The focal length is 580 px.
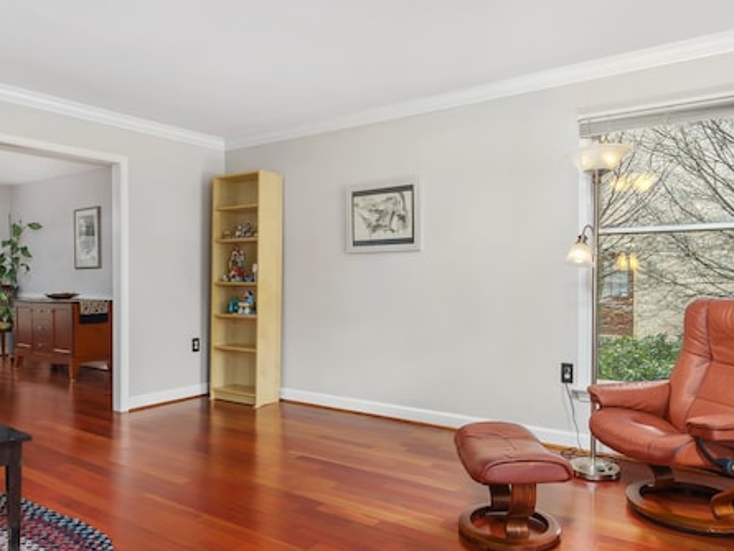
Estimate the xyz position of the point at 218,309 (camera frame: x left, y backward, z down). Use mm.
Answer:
(1347, -5260, 310)

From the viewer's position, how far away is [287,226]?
5075 millimetres

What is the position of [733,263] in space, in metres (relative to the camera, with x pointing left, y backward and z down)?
(-2.02, -3.14, -0.07)

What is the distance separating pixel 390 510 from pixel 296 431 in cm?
149

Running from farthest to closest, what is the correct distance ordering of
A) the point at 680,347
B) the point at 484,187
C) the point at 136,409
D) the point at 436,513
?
the point at 136,409
the point at 484,187
the point at 680,347
the point at 436,513

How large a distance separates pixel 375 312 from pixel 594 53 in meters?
2.33

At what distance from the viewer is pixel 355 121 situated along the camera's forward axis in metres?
4.60

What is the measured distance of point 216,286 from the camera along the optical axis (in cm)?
524

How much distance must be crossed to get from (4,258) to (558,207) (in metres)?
7.40

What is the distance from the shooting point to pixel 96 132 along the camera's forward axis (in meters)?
4.54

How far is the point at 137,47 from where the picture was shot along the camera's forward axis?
3250mm

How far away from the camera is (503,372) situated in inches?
151

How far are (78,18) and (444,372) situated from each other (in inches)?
120

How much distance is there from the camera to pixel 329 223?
15.8ft

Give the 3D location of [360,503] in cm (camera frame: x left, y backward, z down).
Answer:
(3, -273, 109)

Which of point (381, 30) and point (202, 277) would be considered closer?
point (381, 30)

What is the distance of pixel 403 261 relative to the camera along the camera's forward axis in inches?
171

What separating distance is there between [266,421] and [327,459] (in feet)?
3.44

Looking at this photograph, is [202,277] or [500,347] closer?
[500,347]

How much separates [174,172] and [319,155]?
1.31 m

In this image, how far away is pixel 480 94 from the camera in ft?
12.9

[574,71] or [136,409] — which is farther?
[136,409]

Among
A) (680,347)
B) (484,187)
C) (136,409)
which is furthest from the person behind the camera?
(136,409)
